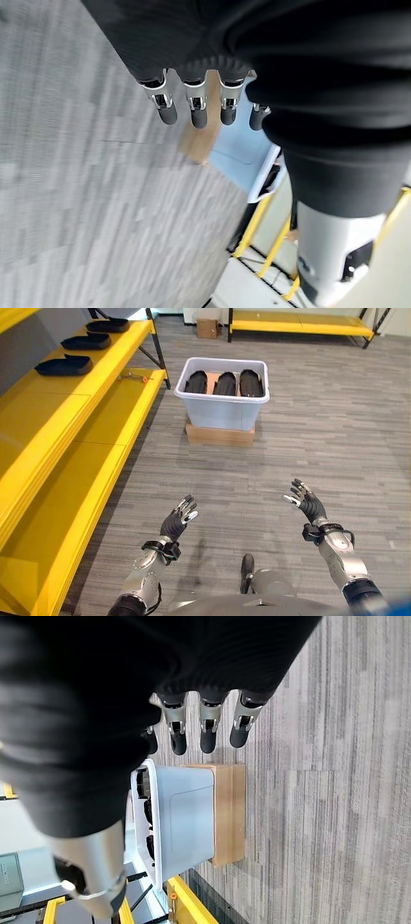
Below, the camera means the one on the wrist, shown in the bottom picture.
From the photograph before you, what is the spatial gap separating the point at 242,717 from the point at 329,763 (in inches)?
22.31

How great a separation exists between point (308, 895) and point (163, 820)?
1.802 ft

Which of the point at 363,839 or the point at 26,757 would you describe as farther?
the point at 363,839

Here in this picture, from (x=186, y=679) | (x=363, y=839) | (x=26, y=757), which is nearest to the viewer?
(x=26, y=757)

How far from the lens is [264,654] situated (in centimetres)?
6.4

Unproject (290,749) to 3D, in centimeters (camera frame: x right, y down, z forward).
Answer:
(31.4, -9.9, 67.3)

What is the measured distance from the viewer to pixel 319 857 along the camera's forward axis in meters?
0.64

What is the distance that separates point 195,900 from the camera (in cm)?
107.5

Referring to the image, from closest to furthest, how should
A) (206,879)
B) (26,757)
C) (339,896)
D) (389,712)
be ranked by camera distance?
1. (26,757)
2. (389,712)
3. (339,896)
4. (206,879)

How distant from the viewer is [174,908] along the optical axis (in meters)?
1.31

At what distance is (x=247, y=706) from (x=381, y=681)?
55.7 cm

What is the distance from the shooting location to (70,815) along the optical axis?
5.5cm

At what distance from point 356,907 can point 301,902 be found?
0.583 feet

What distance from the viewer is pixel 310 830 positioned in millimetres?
649

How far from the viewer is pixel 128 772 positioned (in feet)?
0.20

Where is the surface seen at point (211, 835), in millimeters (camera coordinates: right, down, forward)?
(63, 229, 836)

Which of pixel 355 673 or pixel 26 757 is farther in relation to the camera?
pixel 355 673

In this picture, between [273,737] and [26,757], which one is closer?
[26,757]

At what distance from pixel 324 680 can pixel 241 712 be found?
0.59 metres

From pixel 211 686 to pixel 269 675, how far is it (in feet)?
0.07

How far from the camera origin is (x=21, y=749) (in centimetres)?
4.7

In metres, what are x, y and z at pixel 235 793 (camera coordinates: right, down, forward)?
(0.166, 0.057, 0.851)

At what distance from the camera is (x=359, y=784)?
0.52 meters
